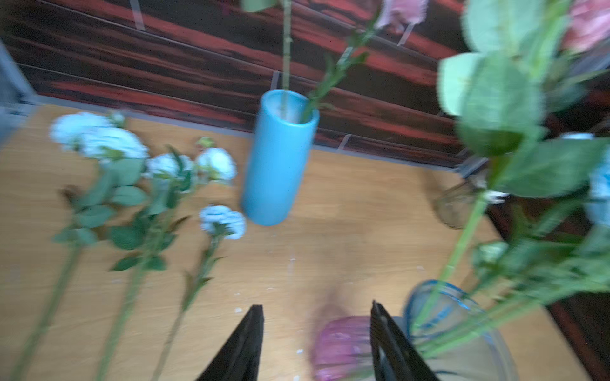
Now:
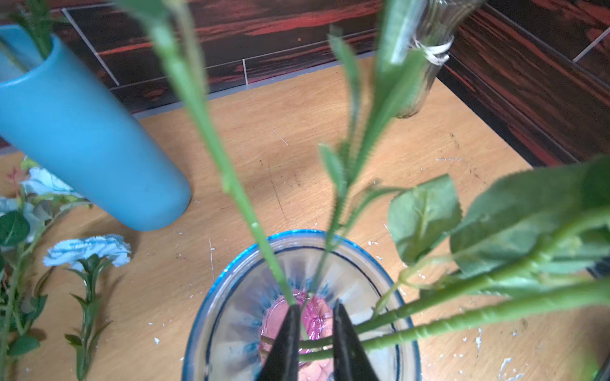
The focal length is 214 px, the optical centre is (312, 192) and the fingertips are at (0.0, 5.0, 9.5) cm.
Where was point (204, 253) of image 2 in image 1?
[285, 260]
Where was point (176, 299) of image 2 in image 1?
[258, 284]
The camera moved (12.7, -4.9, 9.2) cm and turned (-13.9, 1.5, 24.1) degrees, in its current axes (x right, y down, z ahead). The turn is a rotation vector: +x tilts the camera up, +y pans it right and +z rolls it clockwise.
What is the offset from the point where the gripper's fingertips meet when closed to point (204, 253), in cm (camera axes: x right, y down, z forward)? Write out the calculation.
Match in image 1: (285, 260)
Lens distortion: small
With the camera's turn undone = (285, 260) rotated by (13.9, -1.5, -24.1) degrees = (299, 213)
Parallax in x = 299 - 204 = 95 px
Pixels from centre = 299 - 312 = -13 px
Depth = (focal length × move right - pixels from centre × move ahead) / parallax = (214 × 12.7 - (-13) × 9.2) / 95 = (2717.8 - (-119.6)) / 95 = 2837.4 / 95 = 29.9 cm
Right of the camera ≈ -15.1 cm
Down from the camera ≈ 8.0 cm
From the fingertips = (right, down, depth) - fingertips = (-15.1, 8.0, 29.9) - (0.0, 5.0, 9.5) = (-15.1, 3.0, 20.4) cm
Between the fingers? no
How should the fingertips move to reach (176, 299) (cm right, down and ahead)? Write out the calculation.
Match in image 1: (258, 284)
Lens distortion: small
With the camera's turn undone = (258, 284) rotated by (13.9, -1.5, -24.1) degrees = (286, 243)
Parallax in x = 286 - 176 = 110 px
Pixels from centre = 286 - 312 = -26 px
Depth = (focal length × move right - pixels from centre × move ahead) / parallax = (214 × 12.7 - (-26) × 9.2) / 110 = (2717.8 - (-239.2)) / 110 = 2957 / 110 = 26.9 cm
Right of the camera ≈ -17.1 cm
Down from the camera ≈ 12.6 cm
From the fingertips = (right, down, depth) - fingertips = (-17.1, 12.6, 26.9) - (0.0, 5.0, 9.5) = (-17.1, 7.6, 17.4) cm
Between the fingers? no
